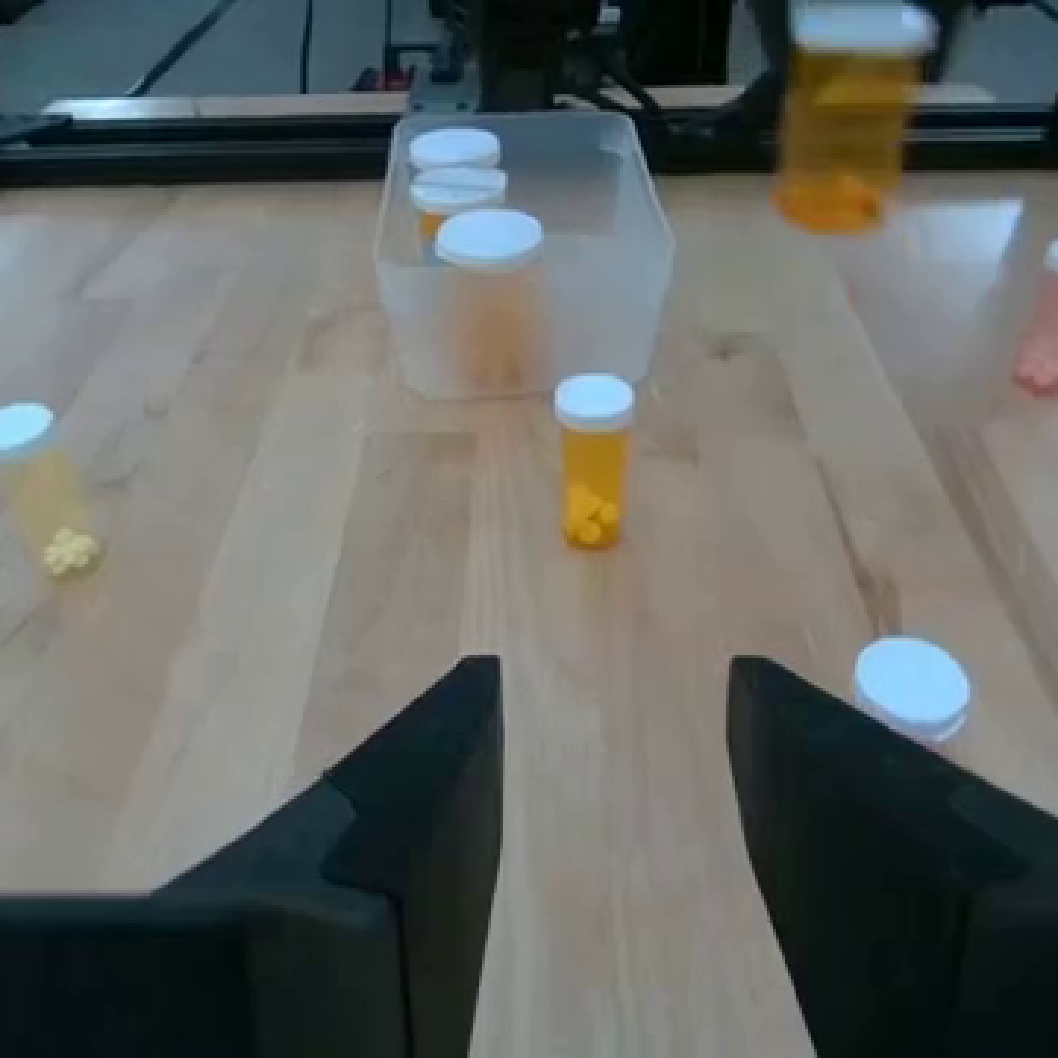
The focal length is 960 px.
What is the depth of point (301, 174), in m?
0.616
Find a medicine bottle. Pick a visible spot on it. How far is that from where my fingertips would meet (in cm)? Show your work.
Where the fingertips would meet: pixel (621, 706), depth: about 11.0 cm
Medicine bottle: pixel (595, 398), depth: about 31.9 cm
Ahead = object depth - fingertip depth = 31.9 - 11.0 = 20.9 cm
Right of the fingertips: about 1.1 cm
Down from the fingertips: about -6.6 cm
Distance = sqrt(ahead^2 + right^2 + down^2) = sqrt(20.9^2 + 1.1^2 + (-6.6)^2) = 21.9 cm
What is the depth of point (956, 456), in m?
0.388
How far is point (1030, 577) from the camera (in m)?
0.335
